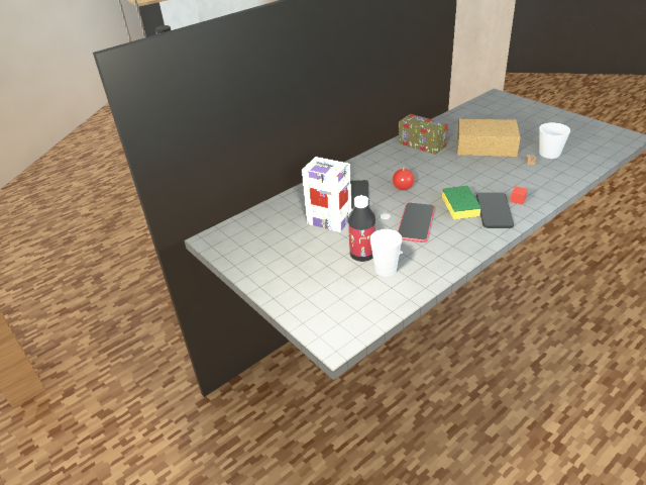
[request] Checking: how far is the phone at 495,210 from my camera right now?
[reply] around 4.7 feet
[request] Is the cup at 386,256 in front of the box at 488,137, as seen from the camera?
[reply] yes
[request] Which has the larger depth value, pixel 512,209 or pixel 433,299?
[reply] pixel 512,209
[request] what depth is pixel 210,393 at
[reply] around 6.8 feet
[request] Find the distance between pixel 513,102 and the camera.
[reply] around 6.4 feet
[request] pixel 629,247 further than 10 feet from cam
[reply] no
